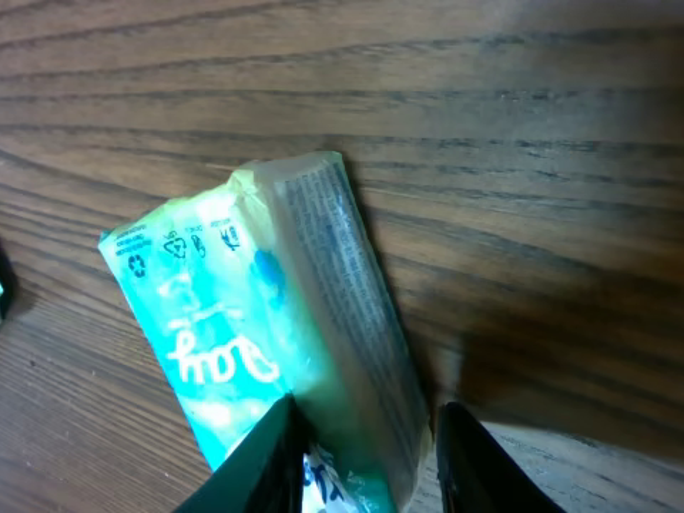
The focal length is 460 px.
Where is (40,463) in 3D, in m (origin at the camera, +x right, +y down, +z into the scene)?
(-0.141, 0.097, 0.229)

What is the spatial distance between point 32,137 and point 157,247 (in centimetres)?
8.8

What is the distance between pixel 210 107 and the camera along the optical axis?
108 mm

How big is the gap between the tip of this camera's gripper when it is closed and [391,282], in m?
0.029

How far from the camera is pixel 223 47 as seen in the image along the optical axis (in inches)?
3.98

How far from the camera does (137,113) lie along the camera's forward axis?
0.121m

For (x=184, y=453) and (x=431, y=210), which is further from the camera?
(x=184, y=453)

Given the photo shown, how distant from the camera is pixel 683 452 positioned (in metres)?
0.078

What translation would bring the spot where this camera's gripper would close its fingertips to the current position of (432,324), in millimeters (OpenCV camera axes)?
(11, -20, 2)

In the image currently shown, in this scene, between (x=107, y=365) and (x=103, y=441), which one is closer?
(x=107, y=365)

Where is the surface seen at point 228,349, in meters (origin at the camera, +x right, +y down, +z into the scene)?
(-0.021, 0.018, 0.091)

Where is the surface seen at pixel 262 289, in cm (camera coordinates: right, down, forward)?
(-1.3, 0.6, 8.0)

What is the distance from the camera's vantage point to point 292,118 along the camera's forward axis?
0.321 ft

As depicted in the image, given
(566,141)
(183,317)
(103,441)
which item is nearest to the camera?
(566,141)

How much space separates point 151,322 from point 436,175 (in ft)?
0.212

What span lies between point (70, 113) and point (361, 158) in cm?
9.1

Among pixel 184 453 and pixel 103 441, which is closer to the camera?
pixel 184 453

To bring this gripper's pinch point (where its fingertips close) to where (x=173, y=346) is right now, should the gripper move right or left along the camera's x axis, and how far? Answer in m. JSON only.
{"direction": "left", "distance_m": 0.043}

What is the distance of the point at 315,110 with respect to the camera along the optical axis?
9.4 cm

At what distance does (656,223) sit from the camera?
2.73 inches

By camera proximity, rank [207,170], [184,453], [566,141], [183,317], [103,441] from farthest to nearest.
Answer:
1. [103,441]
2. [184,453]
3. [207,170]
4. [183,317]
5. [566,141]

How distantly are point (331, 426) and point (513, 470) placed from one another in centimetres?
3.4

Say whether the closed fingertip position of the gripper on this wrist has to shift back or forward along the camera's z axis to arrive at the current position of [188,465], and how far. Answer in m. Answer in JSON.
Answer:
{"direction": "forward", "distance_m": 0.069}

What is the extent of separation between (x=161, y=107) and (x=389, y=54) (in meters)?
0.062

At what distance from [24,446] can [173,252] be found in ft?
0.681

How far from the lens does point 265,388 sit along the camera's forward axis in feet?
0.294

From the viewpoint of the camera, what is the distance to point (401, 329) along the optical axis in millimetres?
100
